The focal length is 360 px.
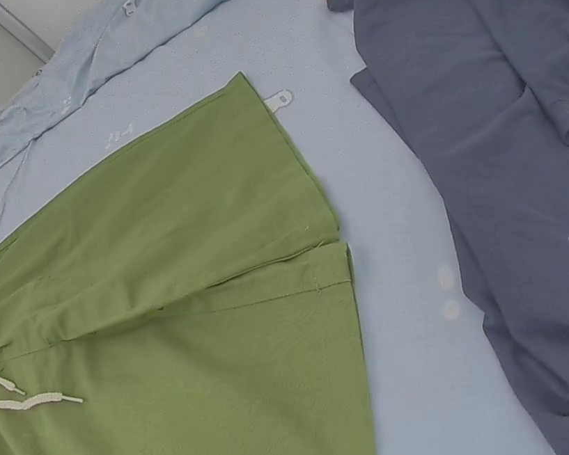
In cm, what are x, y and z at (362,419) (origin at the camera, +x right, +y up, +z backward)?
(4.6, -9.5, -17.8)

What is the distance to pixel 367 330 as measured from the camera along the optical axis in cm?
21.3

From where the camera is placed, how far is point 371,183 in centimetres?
27.5

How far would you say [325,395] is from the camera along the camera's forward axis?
18.8 cm

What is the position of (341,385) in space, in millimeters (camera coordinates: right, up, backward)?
(35, -81, -190)

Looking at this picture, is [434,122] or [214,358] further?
[434,122]

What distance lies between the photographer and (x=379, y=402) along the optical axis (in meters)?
0.187

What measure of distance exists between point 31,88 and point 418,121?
792mm

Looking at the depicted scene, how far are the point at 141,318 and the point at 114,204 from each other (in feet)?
0.529

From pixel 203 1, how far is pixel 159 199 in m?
0.429

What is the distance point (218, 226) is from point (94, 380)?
16.1cm

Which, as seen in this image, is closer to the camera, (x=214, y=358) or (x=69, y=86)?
(x=214, y=358)

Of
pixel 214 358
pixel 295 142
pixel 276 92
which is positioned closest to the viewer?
pixel 214 358

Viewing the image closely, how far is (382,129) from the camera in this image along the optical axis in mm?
301

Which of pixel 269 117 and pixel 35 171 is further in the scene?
pixel 35 171

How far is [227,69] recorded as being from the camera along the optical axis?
44.8 cm

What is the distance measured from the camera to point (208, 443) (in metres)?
0.188

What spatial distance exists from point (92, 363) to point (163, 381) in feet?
0.267

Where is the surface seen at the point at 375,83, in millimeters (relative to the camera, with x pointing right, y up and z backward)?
(83, 125, -330)

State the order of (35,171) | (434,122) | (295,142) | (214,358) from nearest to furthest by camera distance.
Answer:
(214,358) < (434,122) < (295,142) < (35,171)

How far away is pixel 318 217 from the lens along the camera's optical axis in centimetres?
25.5

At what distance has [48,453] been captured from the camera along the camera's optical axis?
0.663ft

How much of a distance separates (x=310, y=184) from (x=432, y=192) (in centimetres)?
8.3
